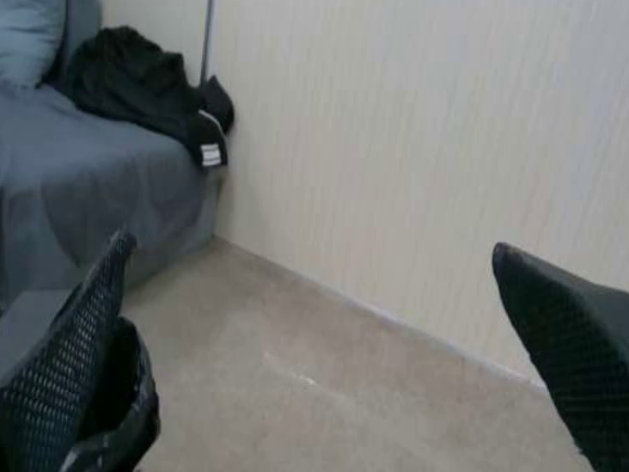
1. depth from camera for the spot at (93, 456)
Around 31.7 centimetres.
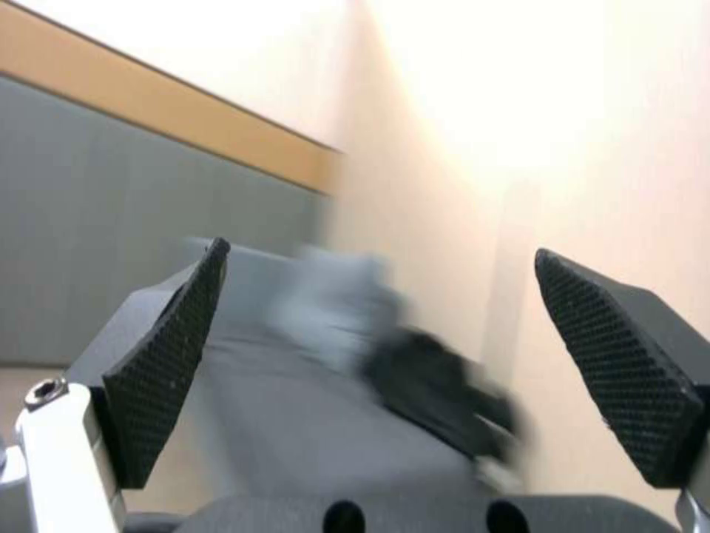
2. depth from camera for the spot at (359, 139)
Around 204.8 centimetres.
